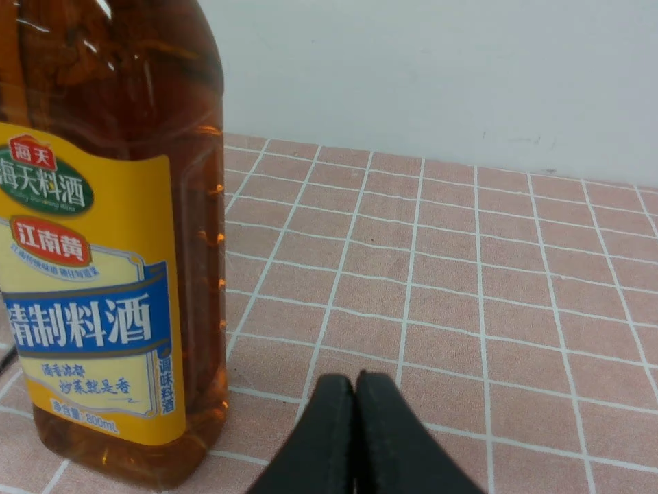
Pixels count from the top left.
> Report the depth value at the spot at 41,260. Report lengths in millimetres.
224
> the depth at the spot at 188,71? Report lengths in millimetres.
201
> Say the depth of the spot at 508,290. Report lengths in millimetres.
434
> how far behind the spot at 600,413, depth-wise, is the spot at 465,293? Report lengths in millimetres.
85
> I need to know: is the spot at 310,99 nearer the camera than the spot at 441,256 is? Answer yes or no.
No.
